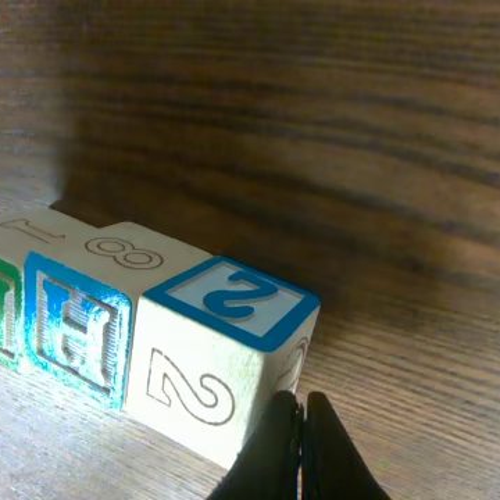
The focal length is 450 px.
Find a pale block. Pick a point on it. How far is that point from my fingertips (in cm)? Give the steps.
Where the fingertips would meet: pixel (296, 413), depth ~ 9.5 cm
Pale block: pixel (225, 320), depth ~ 8.9 cm
Ahead = object depth - fingertip depth = 8.9 - 9.5 = -0.6 cm
Right of the fingertips ~ -1.4 cm
Down from the fingertips ~ -2.1 cm
Straight-line distance = sqrt(ahead**2 + right**2 + down**2) = sqrt((-0.6)**2 + (-1.4)**2 + (-2.1)**2) = 2.6 cm
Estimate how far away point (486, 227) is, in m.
0.089
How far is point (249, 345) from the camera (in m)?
0.084
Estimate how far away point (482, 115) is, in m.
0.084
